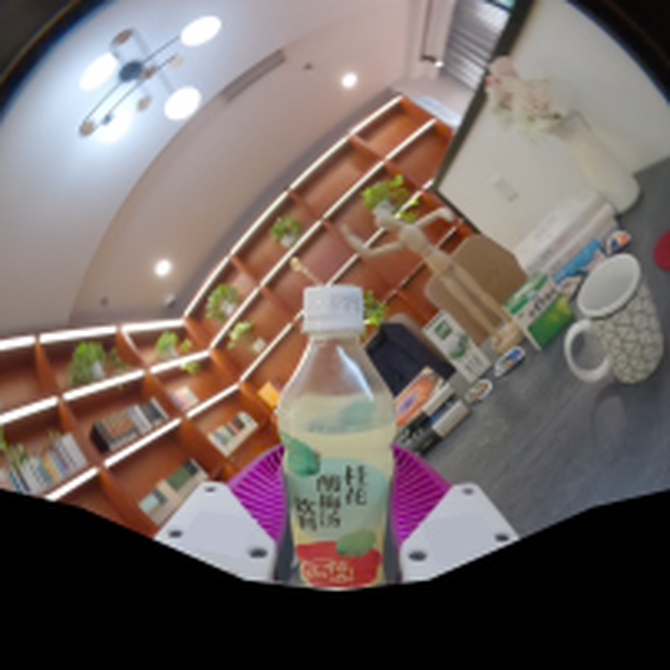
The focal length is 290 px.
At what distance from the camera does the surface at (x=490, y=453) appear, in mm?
277 mm.
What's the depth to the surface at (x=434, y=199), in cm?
216.8 cm.
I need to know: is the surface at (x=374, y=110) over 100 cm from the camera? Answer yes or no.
Yes.
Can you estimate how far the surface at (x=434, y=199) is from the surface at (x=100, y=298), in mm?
2897 mm.
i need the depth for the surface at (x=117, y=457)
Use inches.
42.8 in.
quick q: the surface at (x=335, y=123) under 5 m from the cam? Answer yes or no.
Yes.
